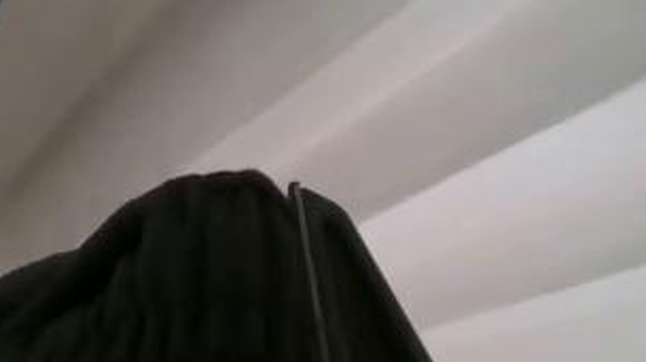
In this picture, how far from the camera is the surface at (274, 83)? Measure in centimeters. 60cm.
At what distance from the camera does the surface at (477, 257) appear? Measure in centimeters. 70cm.
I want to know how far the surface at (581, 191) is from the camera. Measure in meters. 0.59m.
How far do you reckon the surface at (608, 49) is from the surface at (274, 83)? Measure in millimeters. 253mm.
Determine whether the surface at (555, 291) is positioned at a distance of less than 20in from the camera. Nope.
